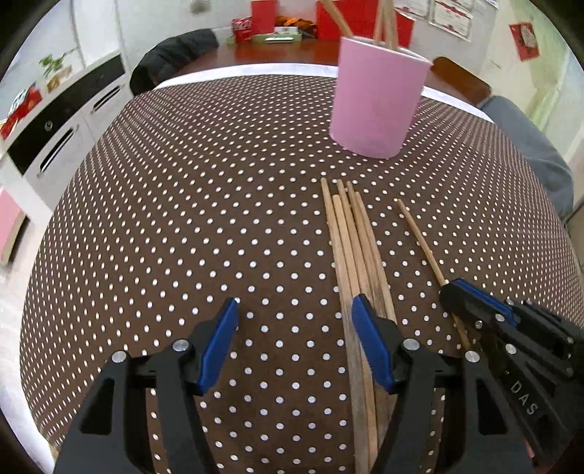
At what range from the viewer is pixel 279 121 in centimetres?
22.0

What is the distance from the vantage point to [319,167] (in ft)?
0.598

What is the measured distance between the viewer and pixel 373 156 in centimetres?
19.4

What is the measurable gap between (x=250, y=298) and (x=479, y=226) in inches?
8.37

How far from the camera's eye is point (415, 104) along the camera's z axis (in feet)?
0.490

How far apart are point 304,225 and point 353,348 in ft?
0.282

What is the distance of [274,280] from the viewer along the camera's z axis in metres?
0.133

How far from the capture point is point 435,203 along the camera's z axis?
0.558ft

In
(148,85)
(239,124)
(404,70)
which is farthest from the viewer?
(148,85)

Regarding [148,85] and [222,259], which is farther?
[148,85]

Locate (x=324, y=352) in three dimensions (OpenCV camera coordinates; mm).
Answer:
(17, 59, 113)

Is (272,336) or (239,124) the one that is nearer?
(272,336)

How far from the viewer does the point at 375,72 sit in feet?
0.409

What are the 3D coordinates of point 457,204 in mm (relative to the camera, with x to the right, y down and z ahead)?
(158, -39, 172)

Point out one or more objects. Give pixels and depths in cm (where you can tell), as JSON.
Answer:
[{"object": "pink cup", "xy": [378, 98], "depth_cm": 14.4}, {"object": "brown polka-dot tablecloth", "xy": [183, 218], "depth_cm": 15.4}, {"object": "chair", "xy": [175, 55]}, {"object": "white cabinet", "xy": [64, 130]}]

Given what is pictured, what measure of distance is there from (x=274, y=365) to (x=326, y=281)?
0.193 ft

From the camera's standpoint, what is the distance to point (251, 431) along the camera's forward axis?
3.46 inches

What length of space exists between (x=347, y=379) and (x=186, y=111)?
0.339 m
